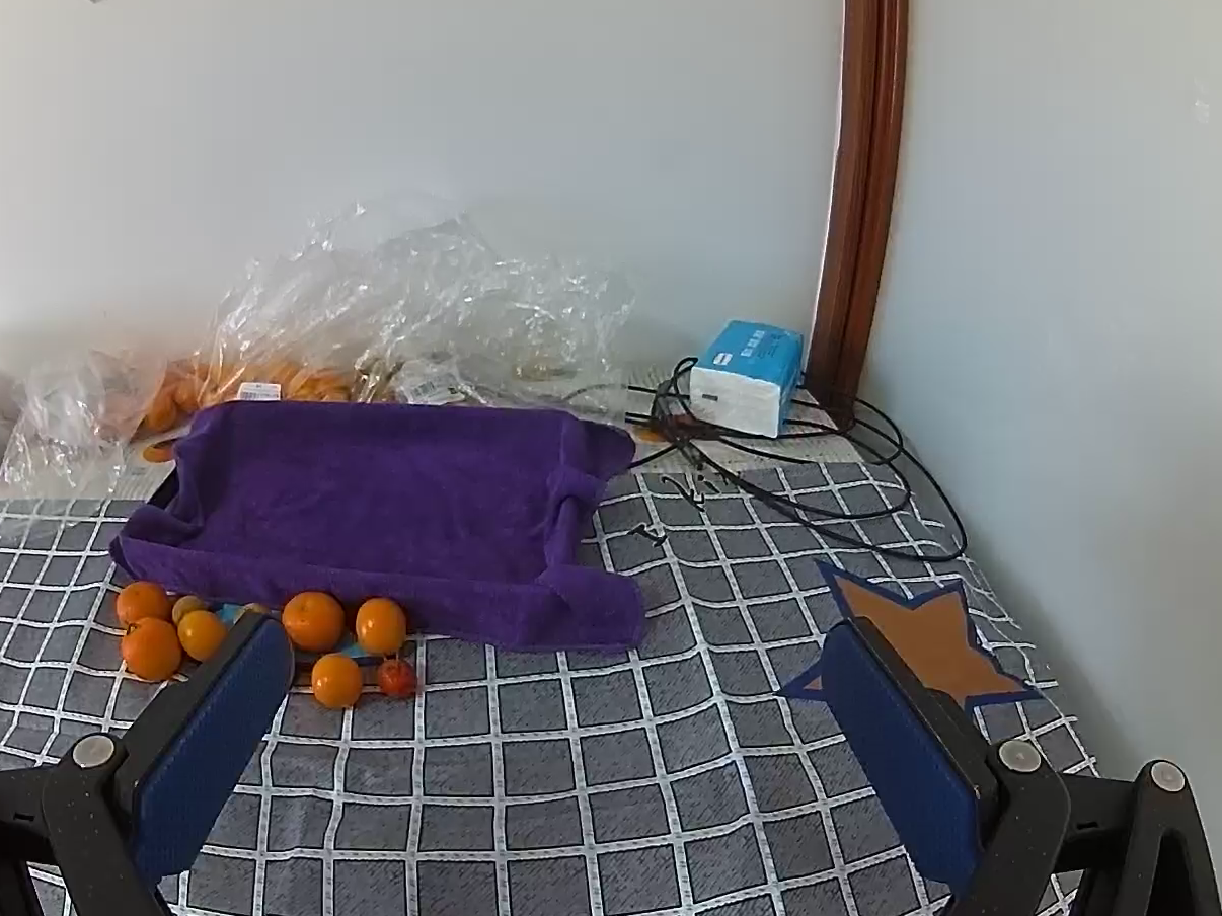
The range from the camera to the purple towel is 46.2cm.
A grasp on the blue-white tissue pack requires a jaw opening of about 9.4cm.
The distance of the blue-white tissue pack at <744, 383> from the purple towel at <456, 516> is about 28.1cm.
